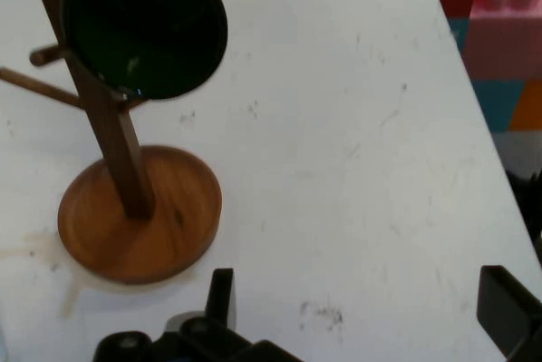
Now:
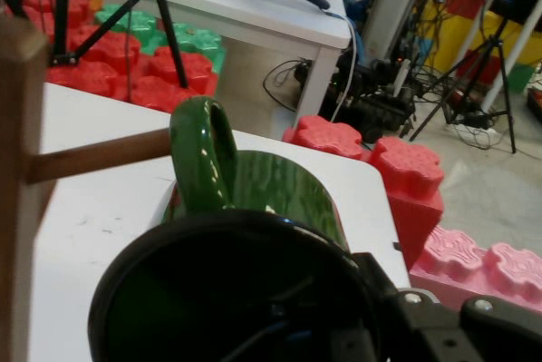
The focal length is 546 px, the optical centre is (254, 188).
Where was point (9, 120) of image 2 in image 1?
out of view
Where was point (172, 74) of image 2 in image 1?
out of view
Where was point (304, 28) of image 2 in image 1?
out of view
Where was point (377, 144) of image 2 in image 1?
out of view
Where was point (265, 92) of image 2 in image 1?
out of view
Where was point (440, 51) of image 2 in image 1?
out of view
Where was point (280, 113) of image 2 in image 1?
out of view
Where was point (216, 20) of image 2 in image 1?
out of view
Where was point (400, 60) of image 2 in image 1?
out of view
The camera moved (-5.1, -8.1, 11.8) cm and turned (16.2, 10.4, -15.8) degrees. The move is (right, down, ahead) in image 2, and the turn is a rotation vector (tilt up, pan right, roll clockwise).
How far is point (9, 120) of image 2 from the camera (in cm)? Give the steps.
In image 1: out of view, so can't triangulate
Estimated depth ≈ 16.5 cm
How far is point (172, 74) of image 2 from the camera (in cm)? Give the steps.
In image 1: out of view, so can't triangulate
Estimated depth ≈ 104.7 cm
